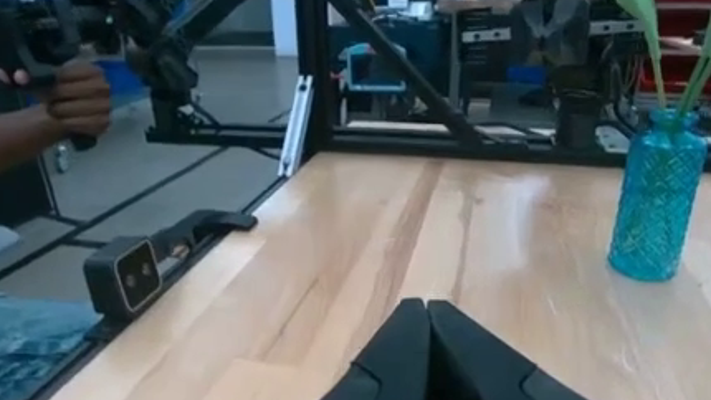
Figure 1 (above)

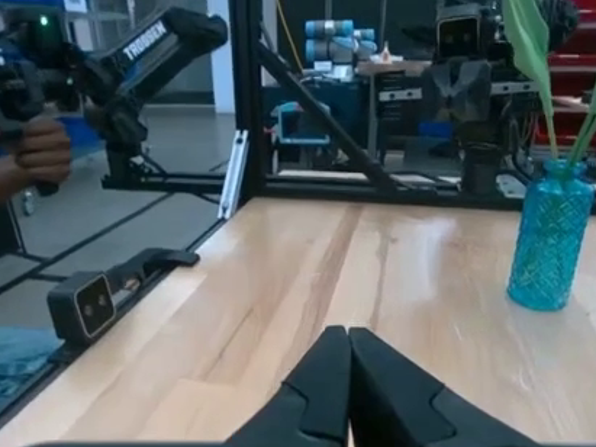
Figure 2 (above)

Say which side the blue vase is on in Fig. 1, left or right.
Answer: Right.
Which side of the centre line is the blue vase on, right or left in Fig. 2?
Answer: Right.
